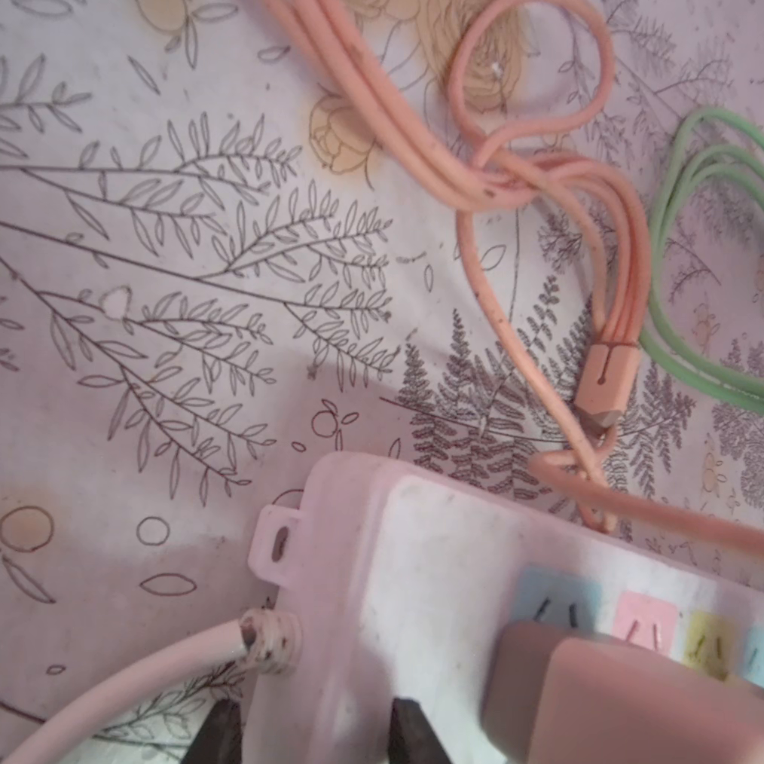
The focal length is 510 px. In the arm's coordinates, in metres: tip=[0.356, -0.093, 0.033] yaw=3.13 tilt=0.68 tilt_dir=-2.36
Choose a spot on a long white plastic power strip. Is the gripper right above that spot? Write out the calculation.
Long white plastic power strip: pixel (405, 561)
Going straight down, the gripper lands at: (311, 731)
Gap right in the picture ≈ 0.017 m
Gap up in the picture ≈ 0.028 m
Picture right, in the arm's axes = (cos(yaw), sin(yaw)) = (cos(3.13), sin(3.13)) = (-1.000, 0.012)
Picture up, in the arm's axes = (-sin(yaw), cos(yaw)) = (-0.012, -1.000)
Move = gap right × picture right + gap up × picture up = 0.017 × (-1.000, 0.012) + 0.028 × (-0.012, -1.000) = (-0.017, -0.028) m
New position = tip + move = (0.356, -0.093) + (-0.017, -0.028) = (0.339, -0.121) m
Length of the move = √((-0.017)² + (-0.028)²) = 0.033 m
Lined up (within 0.02 m)? 0.033 ≥ 0.02, so no
